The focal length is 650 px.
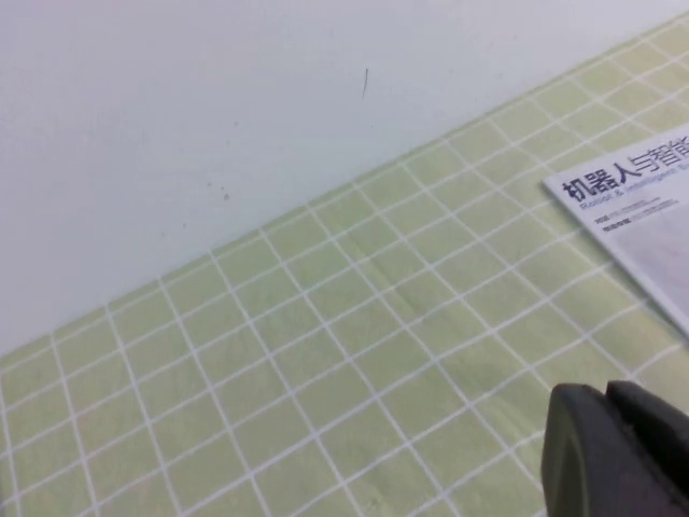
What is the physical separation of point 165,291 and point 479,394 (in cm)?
29.8

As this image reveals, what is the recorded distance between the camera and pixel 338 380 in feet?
1.579

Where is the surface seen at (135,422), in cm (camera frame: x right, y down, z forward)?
(-15.5, 11.8, 49.4)

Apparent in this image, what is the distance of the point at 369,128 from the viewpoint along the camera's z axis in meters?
0.616

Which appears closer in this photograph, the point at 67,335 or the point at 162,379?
the point at 162,379

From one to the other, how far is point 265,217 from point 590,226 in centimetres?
29.0

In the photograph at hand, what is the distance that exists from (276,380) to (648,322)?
0.271 meters

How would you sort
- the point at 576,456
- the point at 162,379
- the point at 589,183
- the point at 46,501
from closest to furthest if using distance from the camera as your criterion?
the point at 576,456
the point at 46,501
the point at 162,379
the point at 589,183

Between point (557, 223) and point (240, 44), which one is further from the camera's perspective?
point (557, 223)

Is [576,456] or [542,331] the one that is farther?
[542,331]

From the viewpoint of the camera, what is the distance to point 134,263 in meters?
0.582

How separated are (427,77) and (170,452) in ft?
1.304

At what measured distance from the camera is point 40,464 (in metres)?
0.484

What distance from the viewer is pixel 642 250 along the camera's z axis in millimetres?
506

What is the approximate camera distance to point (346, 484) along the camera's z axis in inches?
16.65

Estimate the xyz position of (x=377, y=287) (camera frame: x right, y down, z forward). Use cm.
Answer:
(3.0, 1.7, 53.9)

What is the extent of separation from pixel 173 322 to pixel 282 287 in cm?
9.8

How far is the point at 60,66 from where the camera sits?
1.444ft

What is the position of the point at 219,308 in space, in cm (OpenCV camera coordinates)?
(-10.5, 3.6, 56.1)

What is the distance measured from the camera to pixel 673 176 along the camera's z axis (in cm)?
55.5

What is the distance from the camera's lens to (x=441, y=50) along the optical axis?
59.8 centimetres

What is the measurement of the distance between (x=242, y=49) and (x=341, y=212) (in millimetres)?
180

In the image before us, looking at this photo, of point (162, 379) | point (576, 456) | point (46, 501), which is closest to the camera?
point (576, 456)
